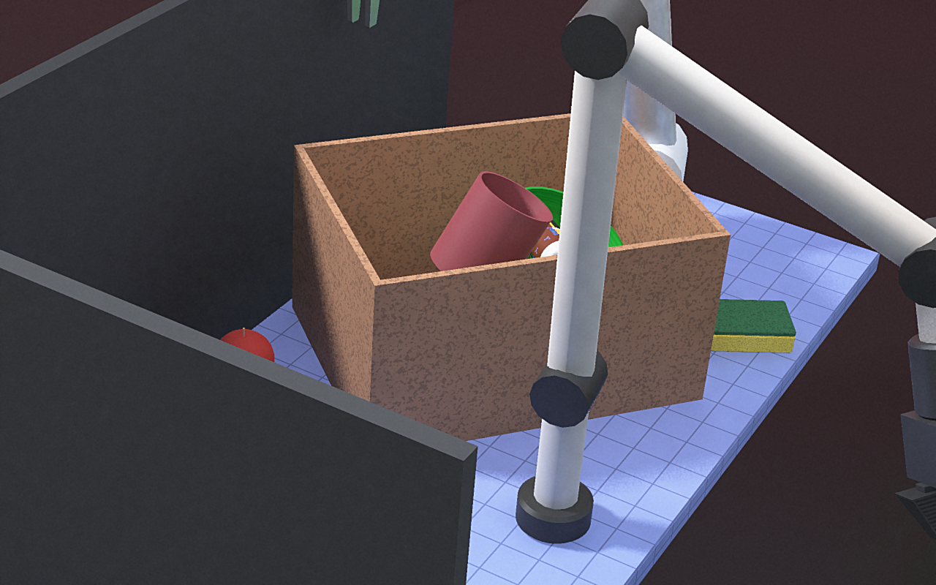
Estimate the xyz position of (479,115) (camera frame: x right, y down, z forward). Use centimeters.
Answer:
(2.6, -39.8, 398.1)

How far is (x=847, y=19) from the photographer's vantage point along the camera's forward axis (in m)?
4.57

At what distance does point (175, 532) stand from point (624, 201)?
0.86 metres

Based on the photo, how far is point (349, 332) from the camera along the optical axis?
6.168ft

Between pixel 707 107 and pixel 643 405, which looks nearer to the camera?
pixel 707 107

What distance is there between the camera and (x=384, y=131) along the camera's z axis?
2.43m

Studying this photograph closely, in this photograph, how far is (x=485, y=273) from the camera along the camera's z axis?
1805 mm

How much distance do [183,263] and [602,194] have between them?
0.69m

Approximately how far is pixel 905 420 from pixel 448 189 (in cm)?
67.7

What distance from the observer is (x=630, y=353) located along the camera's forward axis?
1.94 m

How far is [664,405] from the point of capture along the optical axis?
199.7cm

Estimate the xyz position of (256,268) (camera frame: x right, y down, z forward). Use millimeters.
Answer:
(-269, -31, 2249)

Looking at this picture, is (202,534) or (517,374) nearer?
(202,534)

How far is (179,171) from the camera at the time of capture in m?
2.02

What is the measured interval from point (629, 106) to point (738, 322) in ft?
0.98

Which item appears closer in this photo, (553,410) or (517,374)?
(553,410)

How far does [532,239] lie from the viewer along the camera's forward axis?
1.86m

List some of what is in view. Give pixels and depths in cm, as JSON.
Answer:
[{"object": "mug", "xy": [491, 225], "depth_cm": 183.8}]
